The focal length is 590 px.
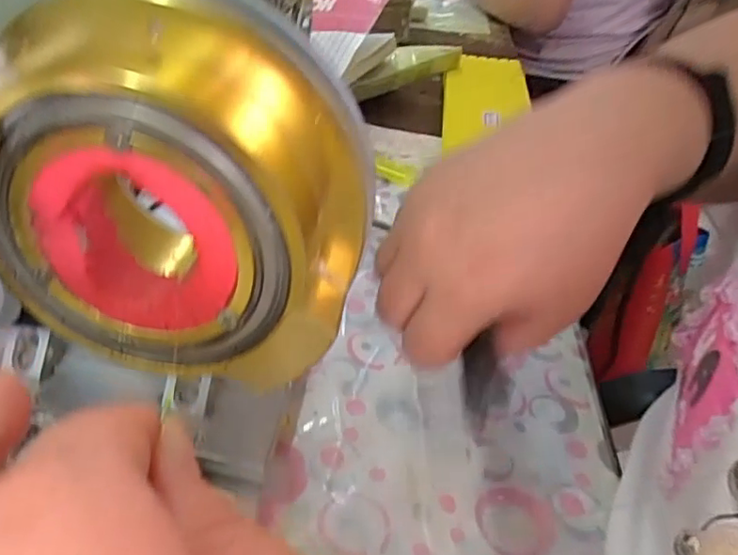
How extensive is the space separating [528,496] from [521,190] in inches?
5.82

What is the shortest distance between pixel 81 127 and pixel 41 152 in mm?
15

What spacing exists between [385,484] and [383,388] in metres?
0.05

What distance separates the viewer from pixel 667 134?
0.25 metres

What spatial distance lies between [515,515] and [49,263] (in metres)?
0.23

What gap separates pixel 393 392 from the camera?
0.31 meters

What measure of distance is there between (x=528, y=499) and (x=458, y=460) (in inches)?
1.36

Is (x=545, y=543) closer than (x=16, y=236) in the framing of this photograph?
No

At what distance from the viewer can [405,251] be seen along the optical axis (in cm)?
23.4

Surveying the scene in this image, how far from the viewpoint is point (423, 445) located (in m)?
0.30

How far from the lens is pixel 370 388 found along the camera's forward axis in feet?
1.02

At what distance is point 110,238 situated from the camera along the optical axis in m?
0.17

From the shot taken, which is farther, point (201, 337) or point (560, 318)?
point (560, 318)

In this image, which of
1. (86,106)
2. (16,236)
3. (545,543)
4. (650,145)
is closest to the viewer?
(86,106)

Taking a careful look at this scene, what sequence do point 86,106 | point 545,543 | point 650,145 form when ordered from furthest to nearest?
point 545,543
point 650,145
point 86,106

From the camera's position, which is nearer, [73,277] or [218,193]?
[218,193]

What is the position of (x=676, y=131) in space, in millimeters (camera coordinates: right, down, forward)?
(120, -59, 254)

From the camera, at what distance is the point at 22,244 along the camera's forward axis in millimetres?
156

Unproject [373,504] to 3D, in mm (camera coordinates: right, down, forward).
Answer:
(0, 102, 270)

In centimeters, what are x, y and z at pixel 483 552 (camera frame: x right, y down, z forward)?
(4.6, 11.7, 26.3)

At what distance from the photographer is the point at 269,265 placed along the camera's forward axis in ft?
0.49

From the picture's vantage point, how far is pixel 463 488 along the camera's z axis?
0.926 feet
